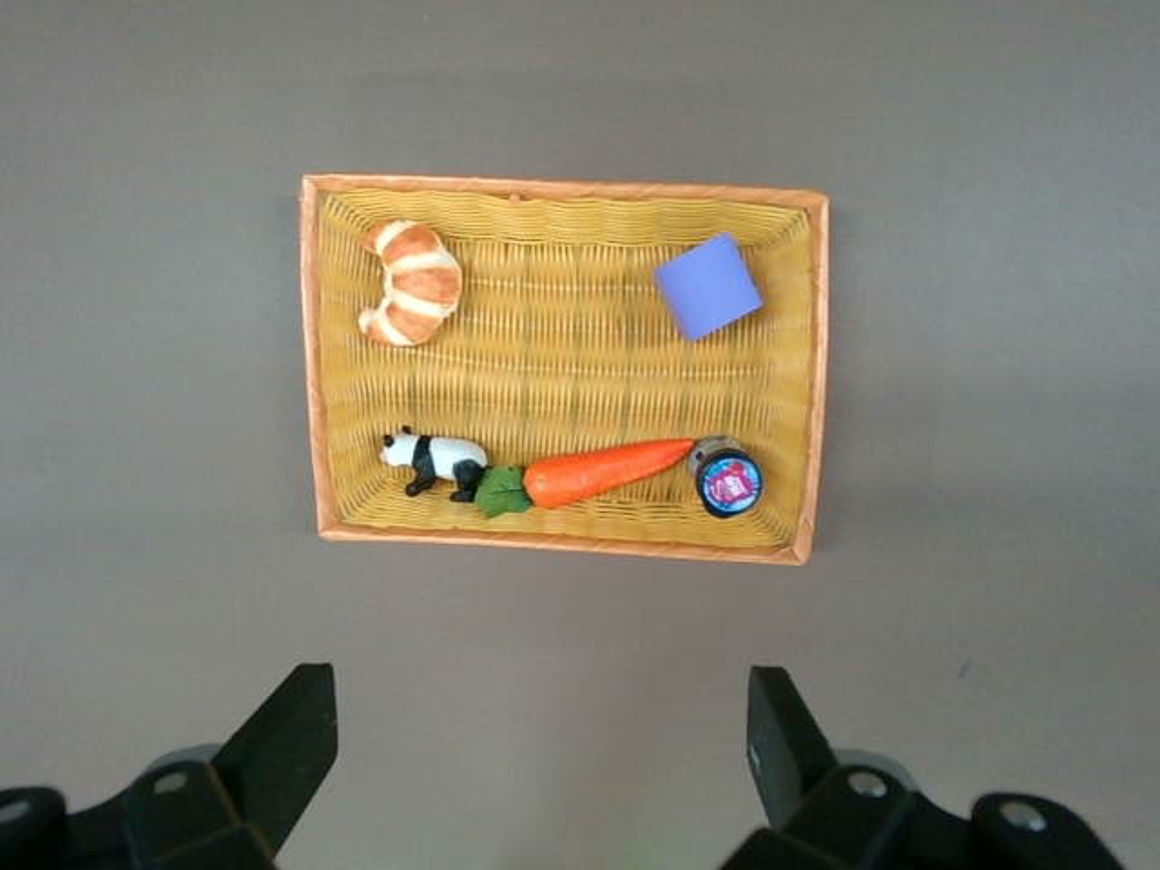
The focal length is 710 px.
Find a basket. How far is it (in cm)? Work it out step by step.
Position in the image: (562, 354)
Edges: (307, 357), (824, 377)
Apparent size = sqrt((824 - 307)^2 + (377 - 357)^2) = 517 px
True size: about 39.7 cm
Distance = focal length * true size / apparent size = 710 * 39.7 / 517 = 54.5 cm
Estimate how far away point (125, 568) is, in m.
0.642
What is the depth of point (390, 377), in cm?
59.8
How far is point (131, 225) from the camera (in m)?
0.595
